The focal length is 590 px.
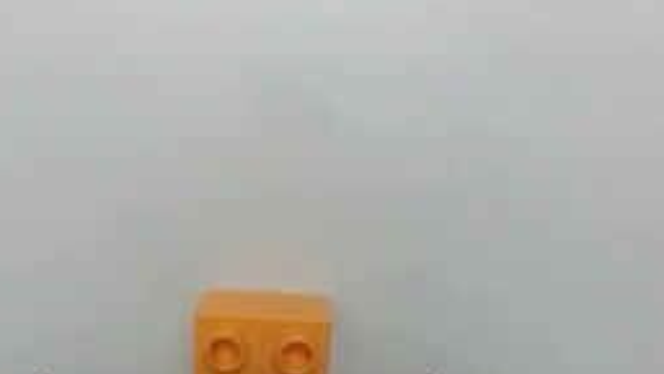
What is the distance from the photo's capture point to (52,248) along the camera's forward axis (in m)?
0.142

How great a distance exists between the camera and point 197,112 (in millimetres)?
141

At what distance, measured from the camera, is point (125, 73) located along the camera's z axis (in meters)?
0.139

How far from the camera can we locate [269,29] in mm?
140

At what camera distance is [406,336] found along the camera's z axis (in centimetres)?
15.1

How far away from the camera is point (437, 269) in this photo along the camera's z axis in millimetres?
150

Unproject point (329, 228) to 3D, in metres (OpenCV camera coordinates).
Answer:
(-0.001, 0.010, 0.147)

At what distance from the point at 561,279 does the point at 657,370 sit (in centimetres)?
5.1

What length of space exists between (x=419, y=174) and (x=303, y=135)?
0.031 m

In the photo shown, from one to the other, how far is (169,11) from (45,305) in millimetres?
86

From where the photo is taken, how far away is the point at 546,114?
0.147 meters

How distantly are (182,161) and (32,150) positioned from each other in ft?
0.135

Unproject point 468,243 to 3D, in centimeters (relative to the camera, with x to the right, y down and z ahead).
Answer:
(3.6, 1.4, 14.9)

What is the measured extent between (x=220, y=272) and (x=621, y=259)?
0.367ft

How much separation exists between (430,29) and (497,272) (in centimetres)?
6.5

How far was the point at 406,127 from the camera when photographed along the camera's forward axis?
14.5cm

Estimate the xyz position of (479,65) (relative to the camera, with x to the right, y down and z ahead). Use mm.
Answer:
(38, -31, 144)

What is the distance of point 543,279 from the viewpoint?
0.152 meters
